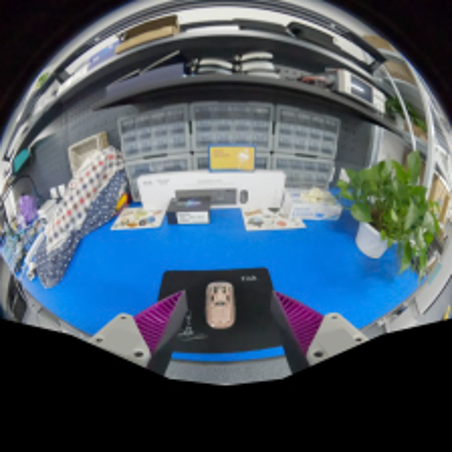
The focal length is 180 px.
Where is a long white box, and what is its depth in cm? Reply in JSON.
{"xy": [257, 188], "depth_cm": 61.5}
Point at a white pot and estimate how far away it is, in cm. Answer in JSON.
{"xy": [370, 241], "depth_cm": 40.8}
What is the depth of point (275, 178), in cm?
59.3
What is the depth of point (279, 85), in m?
0.354
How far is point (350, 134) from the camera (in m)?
0.660
